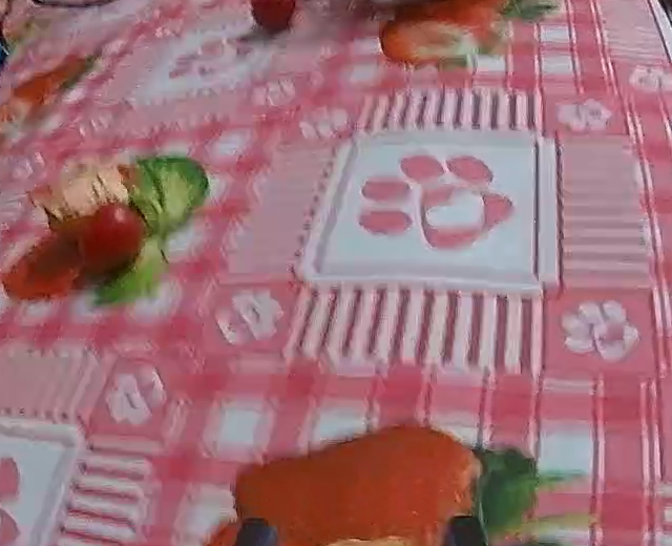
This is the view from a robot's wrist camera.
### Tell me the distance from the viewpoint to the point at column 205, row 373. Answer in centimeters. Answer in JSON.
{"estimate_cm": 17.6}

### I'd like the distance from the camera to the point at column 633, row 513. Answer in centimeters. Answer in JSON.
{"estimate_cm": 12.0}

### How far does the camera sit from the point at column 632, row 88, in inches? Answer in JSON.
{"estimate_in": 8.5}

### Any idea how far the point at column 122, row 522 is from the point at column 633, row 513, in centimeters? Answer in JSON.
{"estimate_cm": 12.3}

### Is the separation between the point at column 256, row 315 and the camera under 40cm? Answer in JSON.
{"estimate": true}

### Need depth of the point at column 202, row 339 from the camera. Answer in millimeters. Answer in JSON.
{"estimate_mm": 185}

